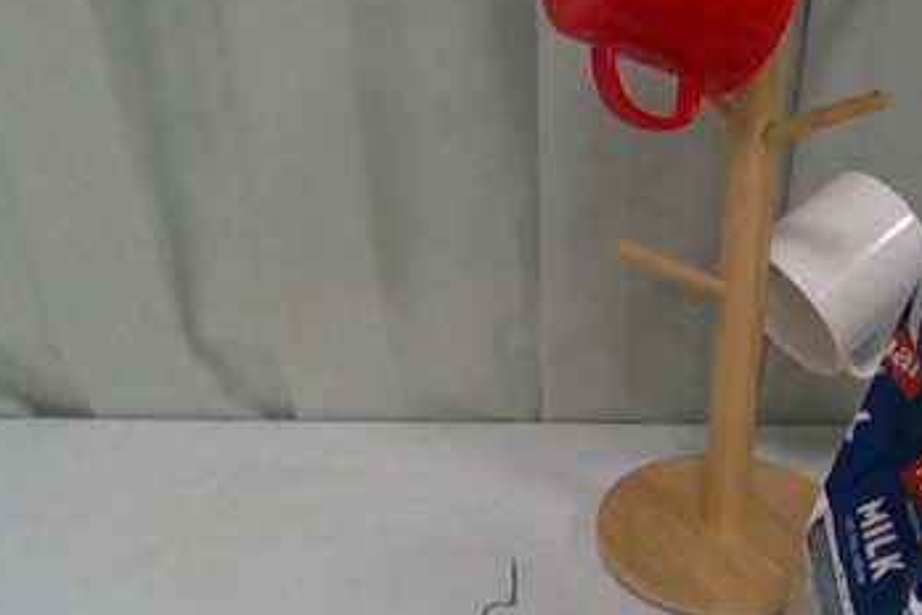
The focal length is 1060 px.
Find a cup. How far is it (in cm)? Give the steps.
Position in the image: (851, 250)
Edge pixels: (794, 357), (886, 187)
Size in the image = √((886 - 794)² + (357 - 187)²) = 193 px
True size ≈ 9.1 cm
Depth = focal length × true size / size in the image = 1060 × 9.1 / 193 = 50.0 cm
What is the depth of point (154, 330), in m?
0.577
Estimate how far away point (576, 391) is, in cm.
61.3
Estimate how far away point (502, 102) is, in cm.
50.7
